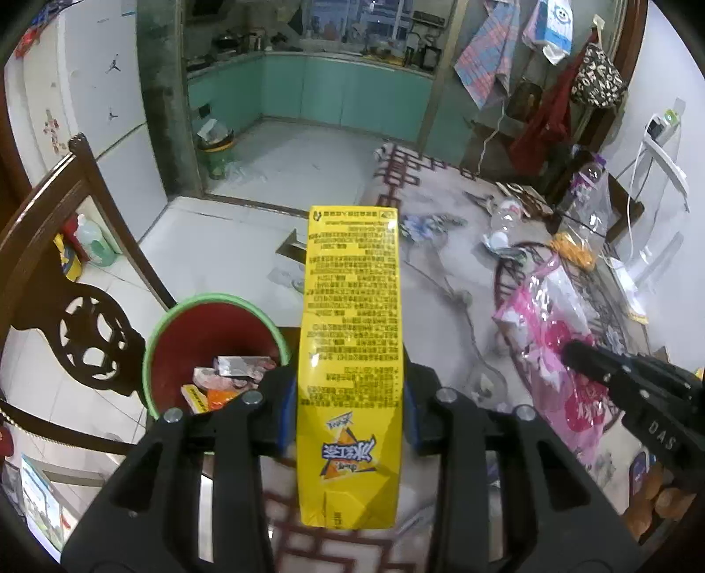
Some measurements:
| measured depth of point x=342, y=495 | 0.073 m |
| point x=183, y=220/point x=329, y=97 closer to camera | point x=183, y=220 |
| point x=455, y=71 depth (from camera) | 0.755 m |
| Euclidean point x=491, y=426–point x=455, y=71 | 1.132 m |
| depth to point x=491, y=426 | 0.066 m |
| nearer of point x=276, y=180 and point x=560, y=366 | point x=560, y=366 |
